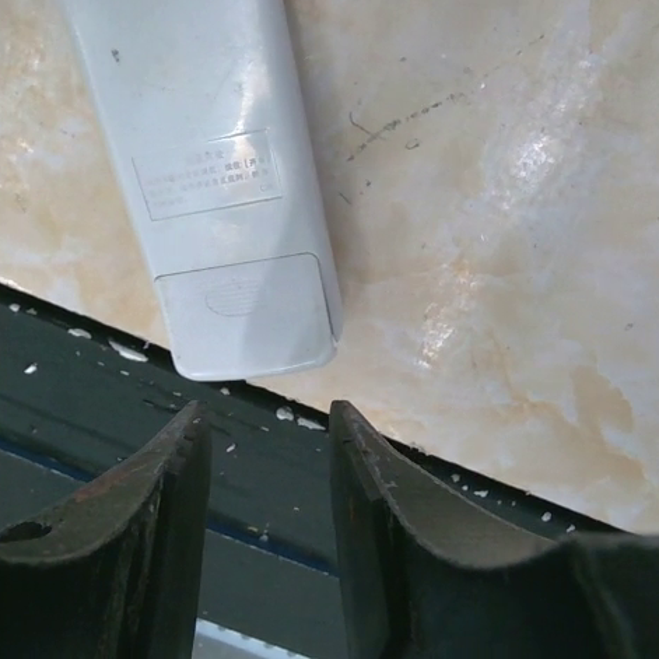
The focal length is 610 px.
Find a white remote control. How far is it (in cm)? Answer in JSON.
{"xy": [185, 46], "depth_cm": 14.6}
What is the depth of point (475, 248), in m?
0.18
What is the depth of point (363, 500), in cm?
9.0
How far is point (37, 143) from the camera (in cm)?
18.1
